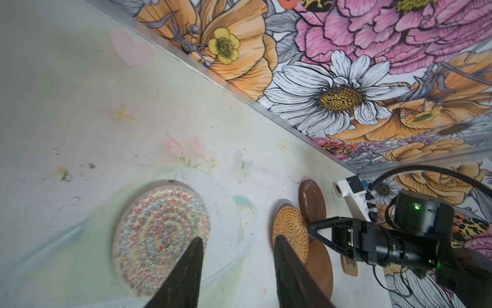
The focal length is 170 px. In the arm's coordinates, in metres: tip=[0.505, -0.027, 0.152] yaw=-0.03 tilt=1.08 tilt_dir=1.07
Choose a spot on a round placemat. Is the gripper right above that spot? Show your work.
Round placemat: at (164, 218)
Spot straight below the gripper: (158, 243)
Gap right in the picture ≈ 0.002 m
Gap up in the picture ≈ 0.023 m
Picture right, in the arm's axes = (cos(yaw), sin(yaw)) = (cos(-0.03), sin(-0.03)) = (1.000, -0.030)
Picture up, in the arm's axes = (-sin(yaw), cos(yaw)) = (0.030, 1.000)
Move = gap right × picture right + gap up × picture up = 0.002 × (1.000, -0.030) + 0.023 × (0.030, 1.000) = (0.003, 0.023) m
New position = tip + move = (0.505, -0.027) + (0.003, 0.023) = (0.508, -0.004) m
Distance to move = √(0.003² + 0.023²) = 0.023 m
Lined up (within 0.02 m)? 0.023 ≥ 0.02, so no
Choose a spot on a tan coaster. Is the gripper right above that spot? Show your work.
Tan coaster: at (318, 263)
Spot straight below the gripper: (158, 243)
Gap right in the picture ≈ 0.334 m
Gap up in the picture ≈ -0.045 m
Picture right, in the arm's axes = (cos(yaw), sin(yaw)) = (cos(-0.03), sin(-0.03)) = (1.000, -0.030)
Picture up, in the arm's axes = (-sin(yaw), cos(yaw)) = (0.030, 1.000)
Move = gap right × picture right + gap up × picture up = 0.334 × (1.000, -0.030) + (-0.045) × (0.030, 1.000) = (0.333, -0.055) m
New position = tip + move = (0.505, -0.027) + (0.333, -0.055) = (0.838, -0.082) m
Distance to move = √(0.333² + (-0.055)²) = 0.338 m
Lined up (within 0.02 m)? 0.338 ≥ 0.02, so no
